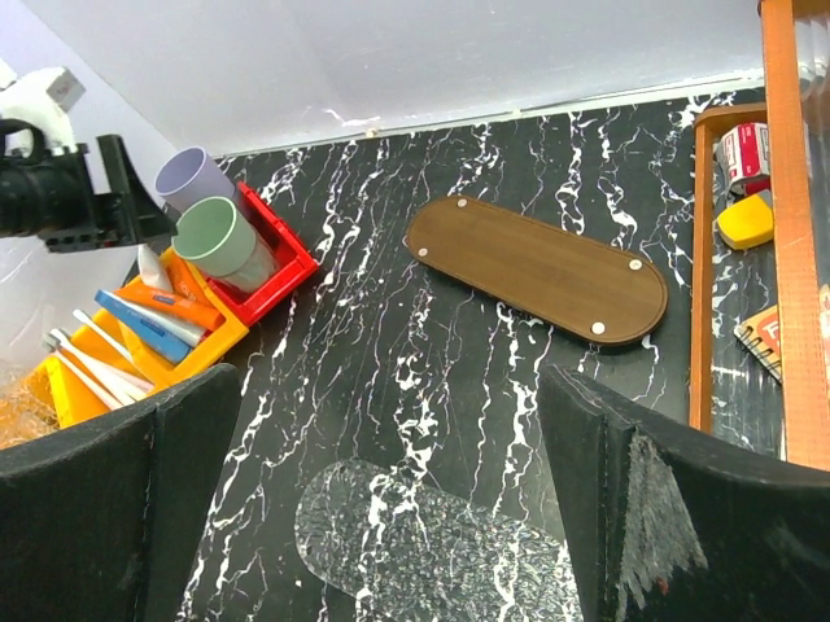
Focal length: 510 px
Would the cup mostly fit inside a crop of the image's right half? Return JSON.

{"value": "no"}

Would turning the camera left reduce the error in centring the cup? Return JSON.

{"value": "yes"}

